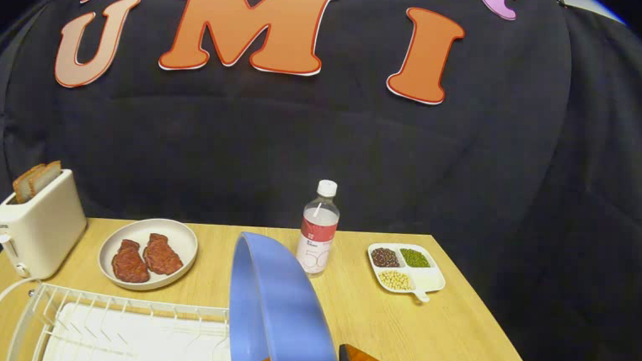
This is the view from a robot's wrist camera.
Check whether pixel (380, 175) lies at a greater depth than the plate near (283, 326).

Yes.

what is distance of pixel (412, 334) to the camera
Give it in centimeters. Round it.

35 centimeters.

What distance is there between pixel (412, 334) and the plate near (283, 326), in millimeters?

376 millimeters.

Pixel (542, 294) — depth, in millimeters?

603 millimeters.

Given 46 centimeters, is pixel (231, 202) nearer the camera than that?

No.

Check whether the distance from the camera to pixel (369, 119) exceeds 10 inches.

Yes.

